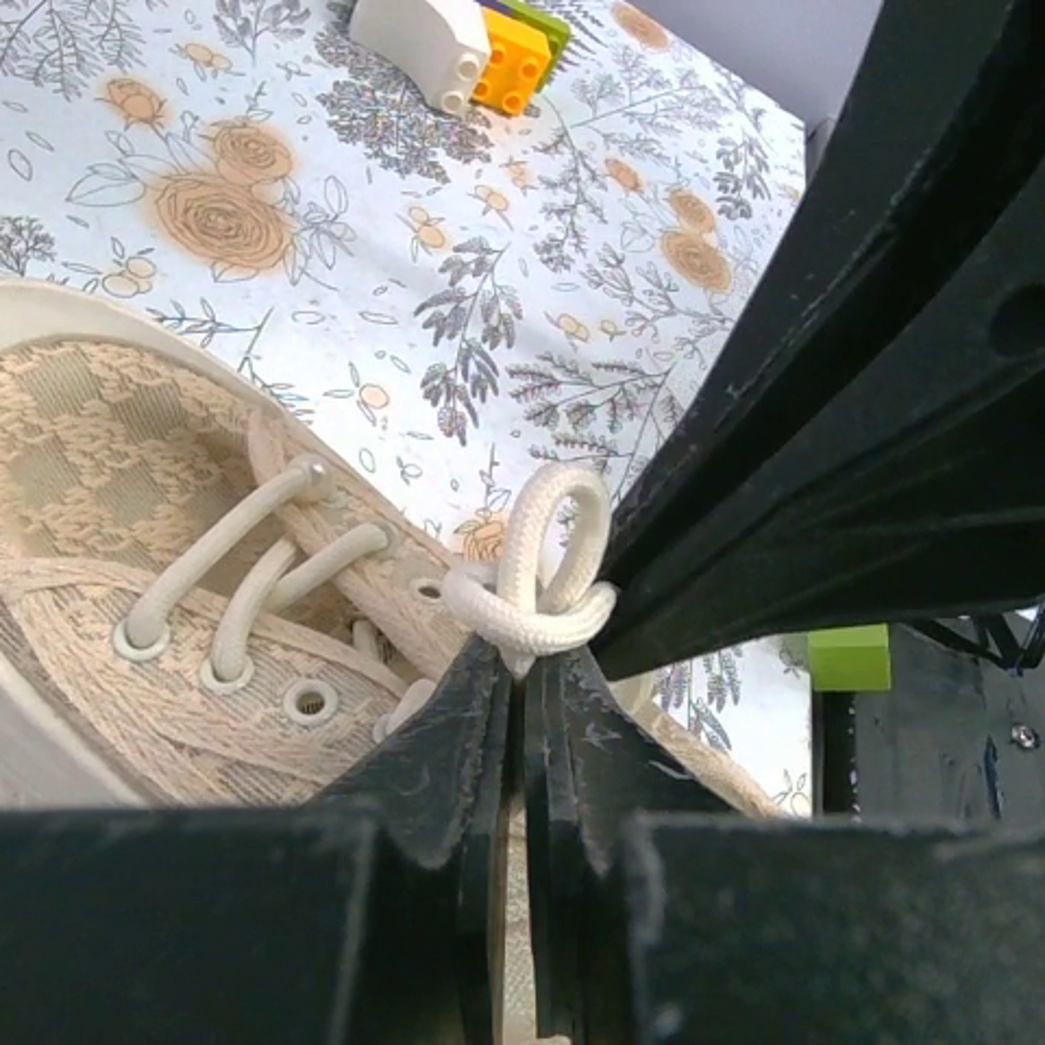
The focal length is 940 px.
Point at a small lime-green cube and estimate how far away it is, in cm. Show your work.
Pixel: (850, 658)
Edge pixels: (811, 664), (889, 656)
Size in pixels = √((889 − 811)² + (664 − 656)²) = 78 px
Physical size ≈ 2.5 cm
Depth = focal length × physical size / size in pixels = 940 × 2.5 / 78 = 30.1 cm
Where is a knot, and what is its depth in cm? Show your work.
Pixel: (536, 621)
Edge pixels: (490, 640), (609, 502)
Size in pixels = √((609 − 490)² + (640 − 502)²) = 182 px
Physical size ≈ 2.5 cm
Depth = focal length × physical size / size in pixels = 940 × 2.5 / 182 = 12.9 cm
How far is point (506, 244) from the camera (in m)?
0.366
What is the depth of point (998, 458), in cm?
13.7
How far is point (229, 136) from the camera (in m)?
0.323
